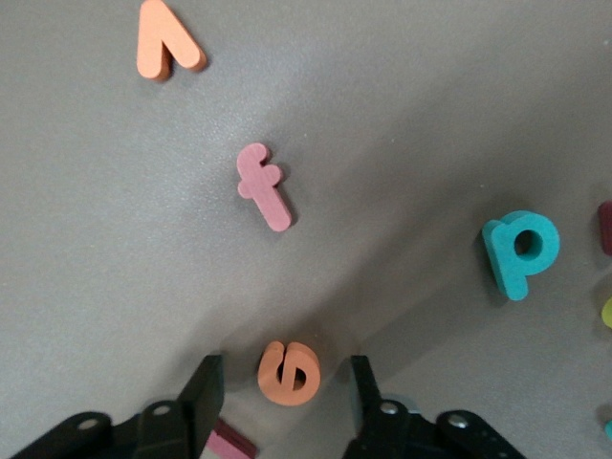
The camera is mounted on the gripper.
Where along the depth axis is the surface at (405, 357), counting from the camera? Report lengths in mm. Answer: 153 mm
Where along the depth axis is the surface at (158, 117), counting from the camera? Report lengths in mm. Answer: 138 mm
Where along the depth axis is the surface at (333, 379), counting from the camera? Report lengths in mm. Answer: 156 mm
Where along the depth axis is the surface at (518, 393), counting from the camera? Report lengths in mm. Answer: 156 mm
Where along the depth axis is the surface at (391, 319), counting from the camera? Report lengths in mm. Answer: 151 mm
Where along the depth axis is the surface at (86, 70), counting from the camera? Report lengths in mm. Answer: 135 mm
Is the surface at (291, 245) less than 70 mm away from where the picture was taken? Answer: no
